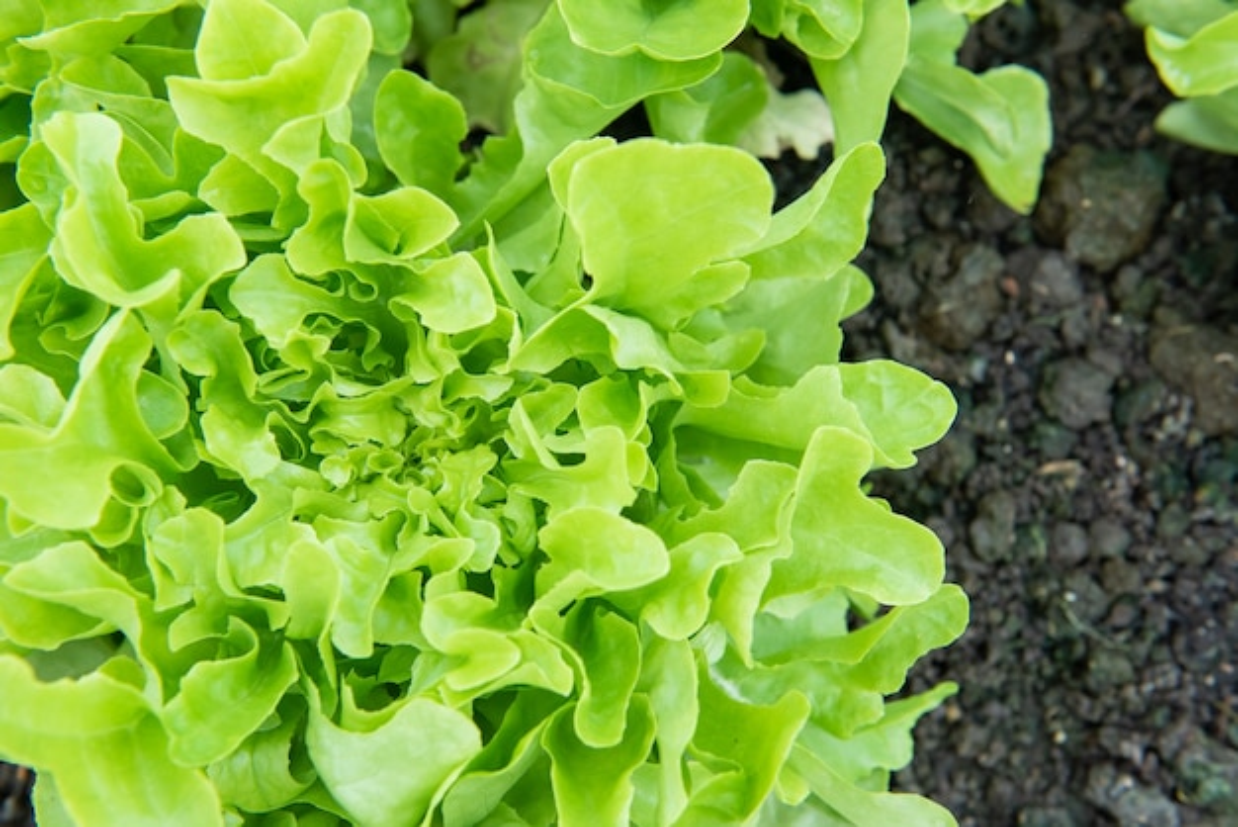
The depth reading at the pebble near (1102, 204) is 25 inches.
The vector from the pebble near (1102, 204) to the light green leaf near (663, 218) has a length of 8 inches.
